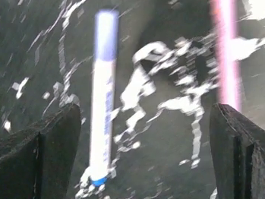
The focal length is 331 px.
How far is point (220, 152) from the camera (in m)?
0.123
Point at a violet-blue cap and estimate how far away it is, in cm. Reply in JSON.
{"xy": [105, 36], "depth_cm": 20.5}
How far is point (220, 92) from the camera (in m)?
0.208
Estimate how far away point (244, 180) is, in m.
0.093
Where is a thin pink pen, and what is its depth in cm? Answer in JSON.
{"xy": [225, 30], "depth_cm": 18.9}
